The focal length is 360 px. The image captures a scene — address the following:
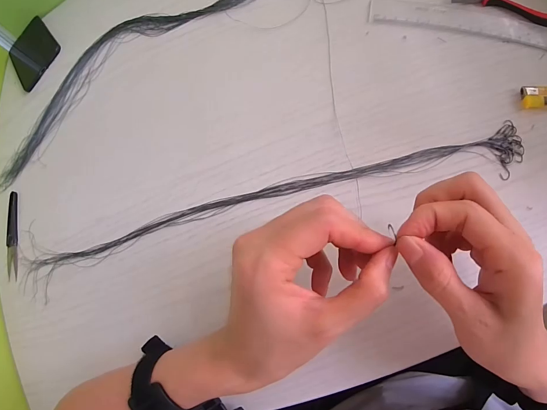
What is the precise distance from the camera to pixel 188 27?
0.336 meters

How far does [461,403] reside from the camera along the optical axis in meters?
0.300

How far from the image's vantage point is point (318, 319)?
0.171 meters

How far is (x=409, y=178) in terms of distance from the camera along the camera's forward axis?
24.9 centimetres

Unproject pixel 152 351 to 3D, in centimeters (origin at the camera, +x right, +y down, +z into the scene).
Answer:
(-9.6, 10.6, 24.3)

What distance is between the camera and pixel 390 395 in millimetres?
338

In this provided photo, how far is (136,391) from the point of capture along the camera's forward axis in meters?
0.205

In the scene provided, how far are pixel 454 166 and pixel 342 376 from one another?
18.0 cm

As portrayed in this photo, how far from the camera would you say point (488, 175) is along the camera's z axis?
0.234 meters

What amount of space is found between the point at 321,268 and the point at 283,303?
0.180 feet

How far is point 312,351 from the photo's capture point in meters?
0.173

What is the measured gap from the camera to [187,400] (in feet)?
0.669

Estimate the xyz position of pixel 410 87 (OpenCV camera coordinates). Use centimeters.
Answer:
(10.8, -9.8, 26.5)

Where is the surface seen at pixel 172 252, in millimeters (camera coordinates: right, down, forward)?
(-85, 38, 287)
